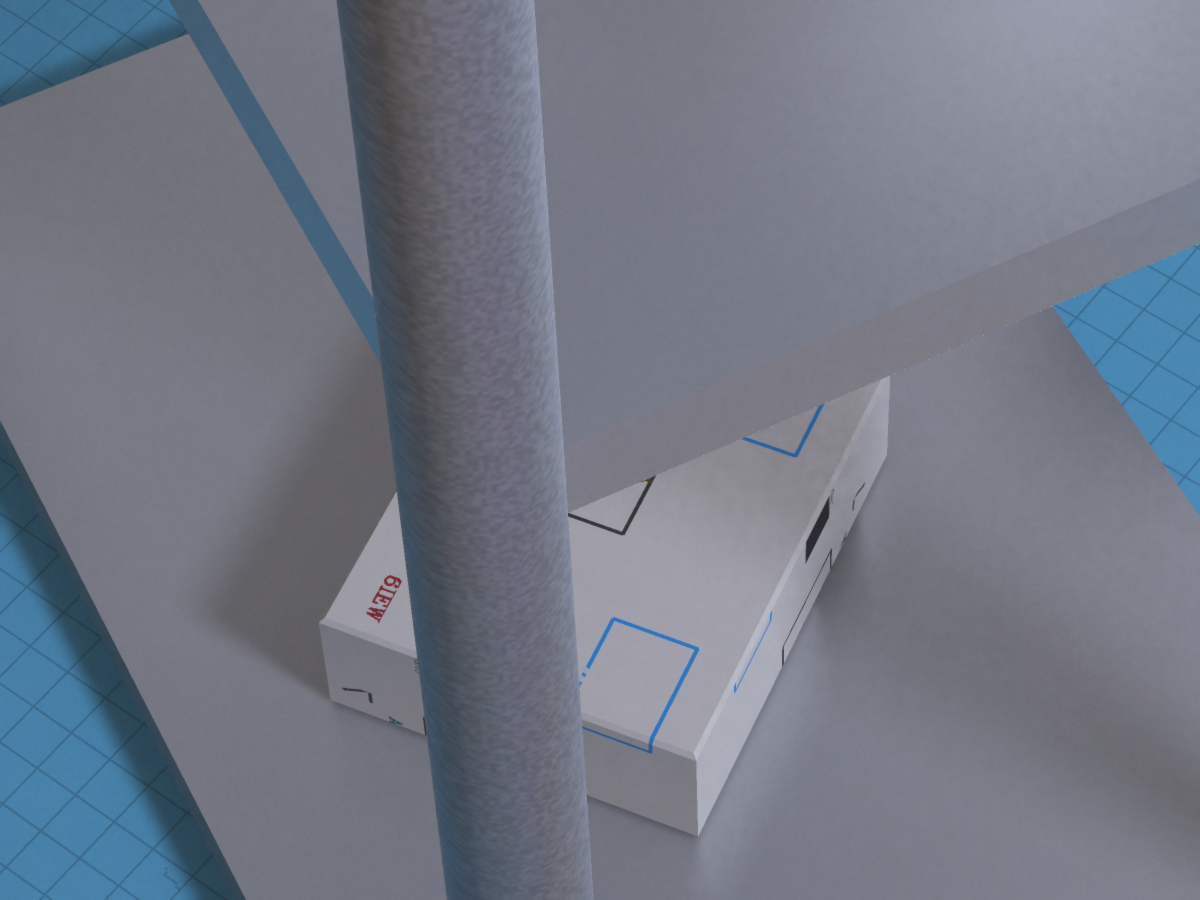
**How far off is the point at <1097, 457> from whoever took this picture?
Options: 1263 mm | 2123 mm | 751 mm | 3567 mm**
751 mm

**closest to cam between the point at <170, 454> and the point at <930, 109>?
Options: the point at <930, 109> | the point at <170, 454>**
the point at <930, 109>

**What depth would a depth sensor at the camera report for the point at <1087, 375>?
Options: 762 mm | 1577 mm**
762 mm

